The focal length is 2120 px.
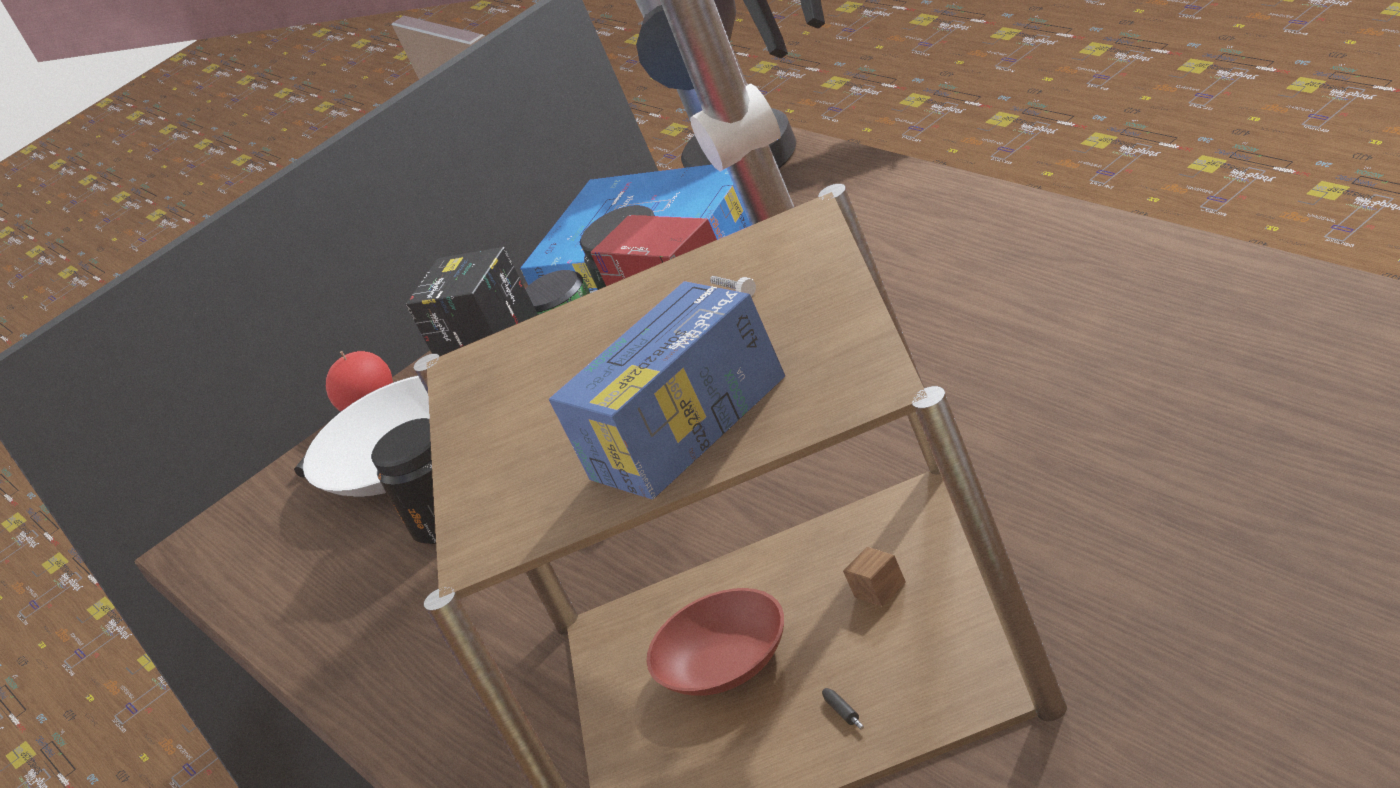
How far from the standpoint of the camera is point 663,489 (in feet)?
4.440

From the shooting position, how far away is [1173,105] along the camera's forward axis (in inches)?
153.14

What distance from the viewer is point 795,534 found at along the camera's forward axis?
5.691 ft

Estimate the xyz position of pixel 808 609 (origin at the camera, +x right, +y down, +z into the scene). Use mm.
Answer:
(84, 168, 1648)

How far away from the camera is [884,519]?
1.706 meters

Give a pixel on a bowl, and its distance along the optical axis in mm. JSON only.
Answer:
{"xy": [716, 642], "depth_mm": 1651}

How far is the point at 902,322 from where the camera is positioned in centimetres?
195.1

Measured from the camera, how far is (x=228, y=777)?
3295mm

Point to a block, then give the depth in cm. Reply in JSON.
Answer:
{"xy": [874, 576], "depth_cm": 160.4}

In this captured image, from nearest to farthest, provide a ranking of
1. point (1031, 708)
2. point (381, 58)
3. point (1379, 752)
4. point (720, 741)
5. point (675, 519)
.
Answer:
point (1379, 752) < point (1031, 708) < point (720, 741) < point (675, 519) < point (381, 58)

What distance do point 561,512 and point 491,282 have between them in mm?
565

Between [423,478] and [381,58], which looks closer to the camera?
[423,478]

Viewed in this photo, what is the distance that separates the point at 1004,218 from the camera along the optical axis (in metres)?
2.034

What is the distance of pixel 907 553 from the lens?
1.658 meters

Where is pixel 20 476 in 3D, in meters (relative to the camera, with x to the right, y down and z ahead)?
(-1.429, 0.173, 4.458)

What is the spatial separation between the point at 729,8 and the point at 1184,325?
70.1cm

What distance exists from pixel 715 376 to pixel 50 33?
597.1 cm

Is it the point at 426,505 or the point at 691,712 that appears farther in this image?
the point at 426,505

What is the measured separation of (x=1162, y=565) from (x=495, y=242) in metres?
1.295
